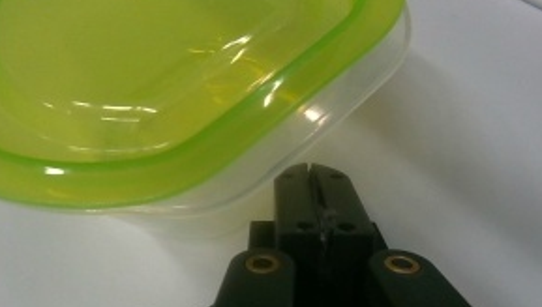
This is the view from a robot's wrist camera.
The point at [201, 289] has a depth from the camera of 0.112 m.
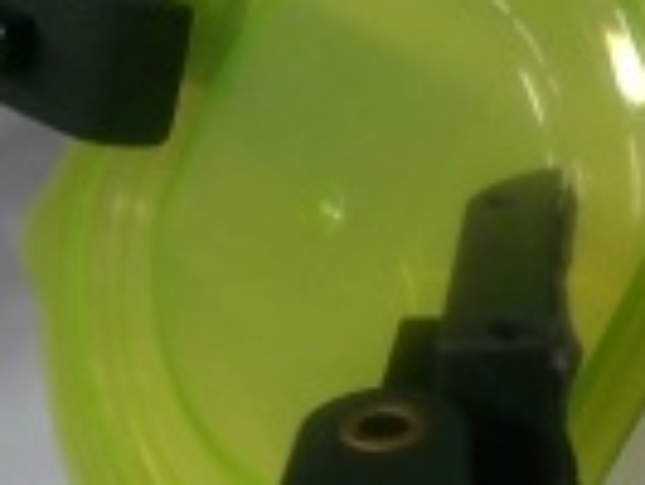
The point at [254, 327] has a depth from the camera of 0.147 m.
